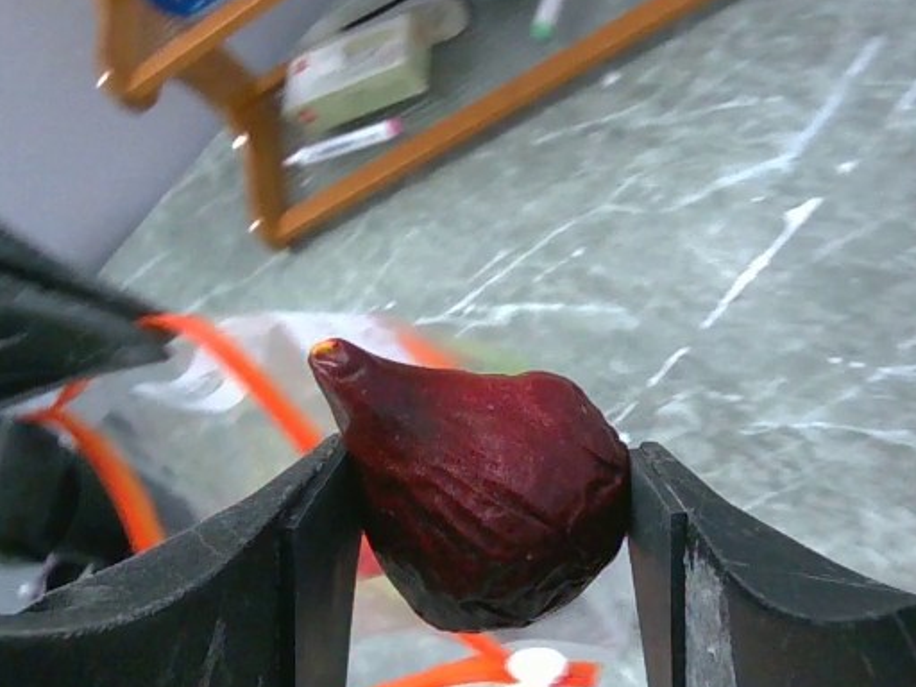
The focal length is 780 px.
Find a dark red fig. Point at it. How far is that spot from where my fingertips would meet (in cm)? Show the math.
Where the fingertips would meet: at (499, 457), depth ≈ 14.9 cm
Dark red fig: at (491, 460), depth ≈ 12.6 cm
Forward = object depth - fingertip depth = 12.6 - 14.9 = -2.3 cm
Right of the fingertips ≈ 0.0 cm
Down from the fingertips ≈ -0.2 cm
Distance = sqrt(forward^2 + right^2 + down^2) = sqrt((-2.3)^2 + 0.0^2 + (-0.2)^2) = 2.3 cm
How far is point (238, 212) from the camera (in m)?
0.668
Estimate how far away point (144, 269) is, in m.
0.701
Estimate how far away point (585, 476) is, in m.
0.129
